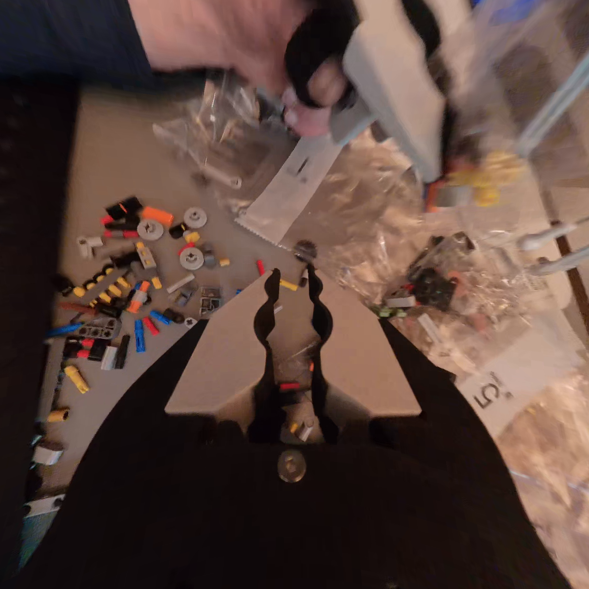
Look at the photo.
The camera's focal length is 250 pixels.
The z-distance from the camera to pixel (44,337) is 16.7 cm.
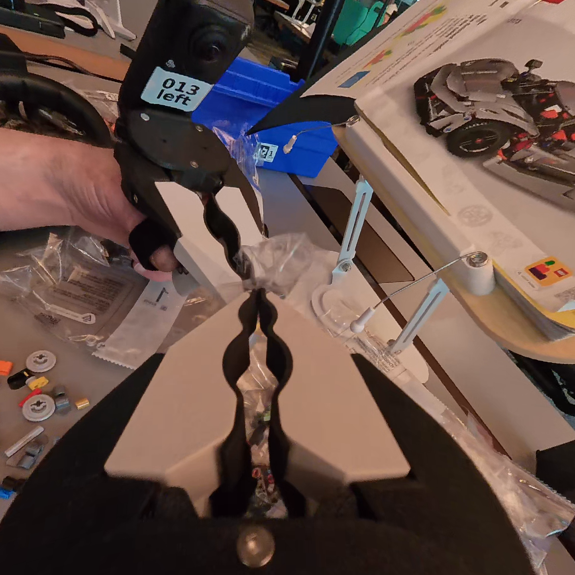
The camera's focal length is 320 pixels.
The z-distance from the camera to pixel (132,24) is 77.6 cm.
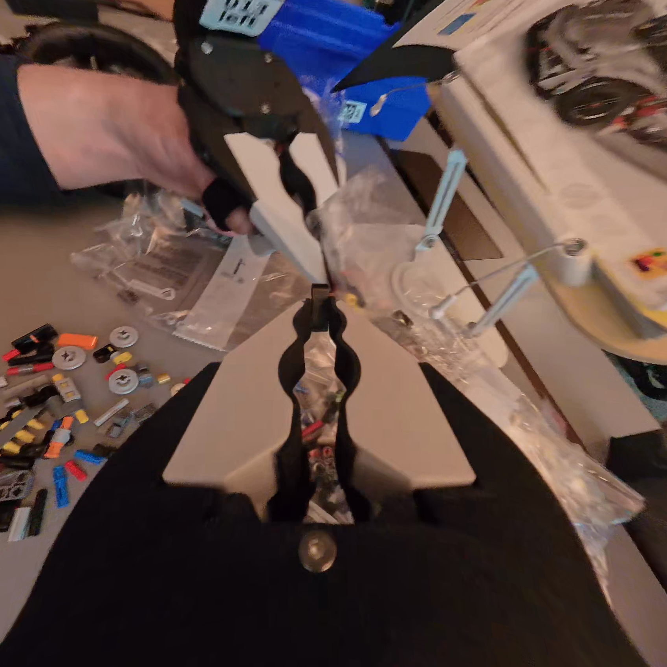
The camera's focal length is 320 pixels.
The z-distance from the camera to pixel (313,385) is 27.0 cm.
